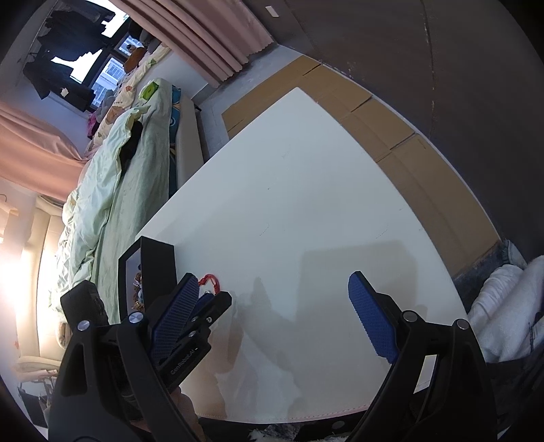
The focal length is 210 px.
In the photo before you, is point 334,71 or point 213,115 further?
point 213,115

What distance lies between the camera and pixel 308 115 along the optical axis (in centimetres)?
23.2

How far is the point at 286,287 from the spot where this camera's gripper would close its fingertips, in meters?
0.062

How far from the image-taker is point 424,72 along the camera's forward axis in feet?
1.073

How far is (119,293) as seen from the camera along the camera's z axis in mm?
261

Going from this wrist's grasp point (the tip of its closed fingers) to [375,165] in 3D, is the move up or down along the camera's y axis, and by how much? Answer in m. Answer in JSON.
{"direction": "up", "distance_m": 0.084}

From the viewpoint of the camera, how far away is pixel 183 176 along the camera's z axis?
73.5 centimetres

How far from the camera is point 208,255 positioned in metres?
0.252

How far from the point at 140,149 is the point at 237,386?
2.615ft

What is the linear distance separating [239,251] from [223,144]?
1021 mm

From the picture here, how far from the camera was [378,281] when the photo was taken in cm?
14.2

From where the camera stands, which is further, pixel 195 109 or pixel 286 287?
pixel 195 109

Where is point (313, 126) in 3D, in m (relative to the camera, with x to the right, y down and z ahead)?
(0.047, -0.105, 0.222)

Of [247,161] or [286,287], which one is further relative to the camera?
[247,161]

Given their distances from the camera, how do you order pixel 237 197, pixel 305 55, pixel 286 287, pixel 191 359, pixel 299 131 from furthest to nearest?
pixel 305 55 → pixel 237 197 → pixel 299 131 → pixel 286 287 → pixel 191 359

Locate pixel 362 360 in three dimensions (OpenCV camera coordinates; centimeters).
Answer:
(7.1, 11.3, 12.6)

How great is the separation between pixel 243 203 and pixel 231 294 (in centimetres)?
10.6

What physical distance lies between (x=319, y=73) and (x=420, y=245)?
1095mm

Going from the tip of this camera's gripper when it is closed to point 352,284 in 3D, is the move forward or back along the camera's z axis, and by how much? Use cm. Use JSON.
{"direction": "back", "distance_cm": 2.2}

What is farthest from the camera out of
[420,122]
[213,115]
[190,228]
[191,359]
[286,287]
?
[213,115]

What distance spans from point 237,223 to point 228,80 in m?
1.656

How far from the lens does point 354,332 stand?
139 millimetres

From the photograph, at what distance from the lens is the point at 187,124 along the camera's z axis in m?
1.043

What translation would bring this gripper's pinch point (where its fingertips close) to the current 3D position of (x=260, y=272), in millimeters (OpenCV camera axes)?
(-14, 18, 75)

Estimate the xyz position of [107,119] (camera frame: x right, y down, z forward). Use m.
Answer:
(-1.428, -0.844, 1.226)

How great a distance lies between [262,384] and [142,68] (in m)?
1.860

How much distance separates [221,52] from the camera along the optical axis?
1107 millimetres
